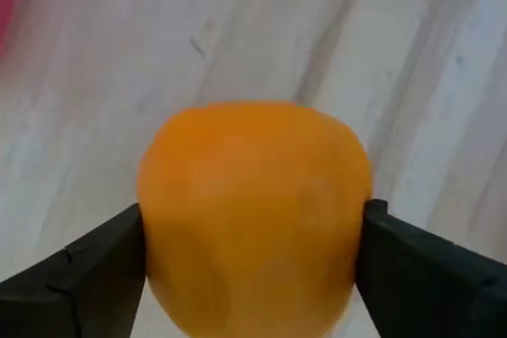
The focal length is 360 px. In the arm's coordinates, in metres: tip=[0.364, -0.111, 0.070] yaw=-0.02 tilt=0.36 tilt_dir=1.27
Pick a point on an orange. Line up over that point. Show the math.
Orange: at (255, 214)
Spot straight below the gripper: (243, 214)
Gap right in the image: about -0.001 m
Gap up in the image: about 0.004 m
Image right, in the arm's axes = (cos(yaw), sin(yaw)) = (cos(-0.02), sin(-0.02)) = (1.000, -0.020)
Image up, in the arm's axes = (-sin(yaw), cos(yaw)) = (0.020, 1.000)
Move = gap right * image right + gap up * image up = -0.001 * (1.000, -0.020) + 0.004 * (0.020, 1.000) = (-0.001, 0.004) m
New position = tip + move = (0.364, -0.111) + (-0.001, 0.004) = (0.363, -0.107) m
Length of the move = sqrt((-0.001)^2 + 0.004^2) = 0.004 m
Already lined up (within 0.02 m)? 0.004 < 0.02, so yes
